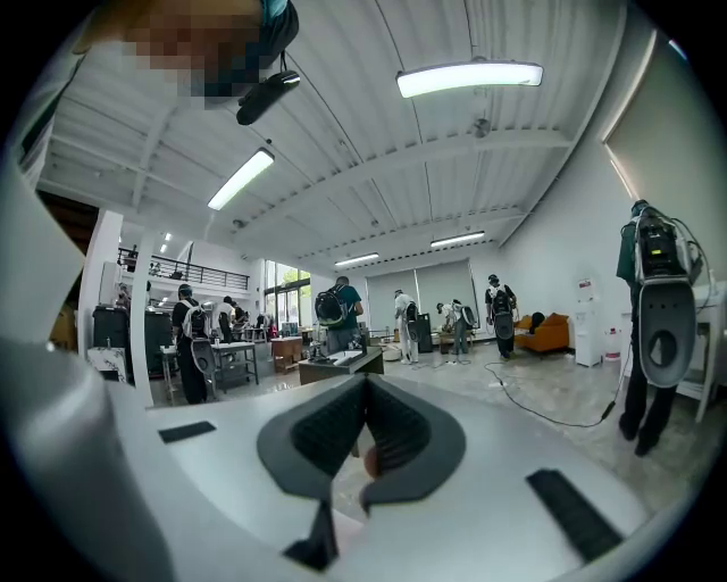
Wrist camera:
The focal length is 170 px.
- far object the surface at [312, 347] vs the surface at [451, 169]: surface at [451, 169]
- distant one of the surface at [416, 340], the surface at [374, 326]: surface at [374, 326]
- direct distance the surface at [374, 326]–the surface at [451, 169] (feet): 14.9
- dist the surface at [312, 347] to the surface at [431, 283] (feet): 14.3
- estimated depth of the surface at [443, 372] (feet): 9.0
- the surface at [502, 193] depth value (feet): 7.8
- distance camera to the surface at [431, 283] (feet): 16.3
